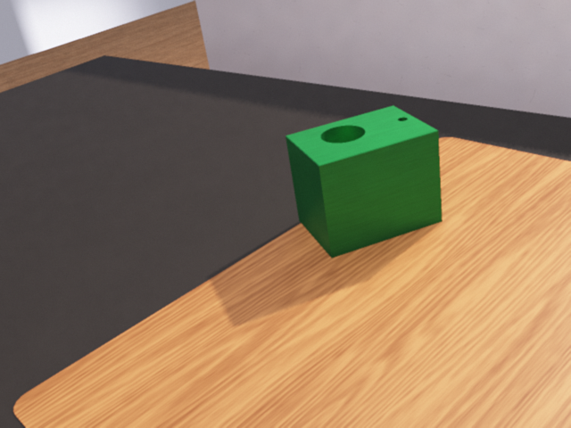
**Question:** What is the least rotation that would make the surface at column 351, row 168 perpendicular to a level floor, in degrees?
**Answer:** 0

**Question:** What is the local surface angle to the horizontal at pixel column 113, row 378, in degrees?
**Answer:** 0

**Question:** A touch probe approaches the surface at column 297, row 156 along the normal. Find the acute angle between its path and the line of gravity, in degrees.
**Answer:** 90

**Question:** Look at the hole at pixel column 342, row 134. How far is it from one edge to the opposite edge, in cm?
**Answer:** 3

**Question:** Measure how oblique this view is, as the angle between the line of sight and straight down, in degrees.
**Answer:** 62

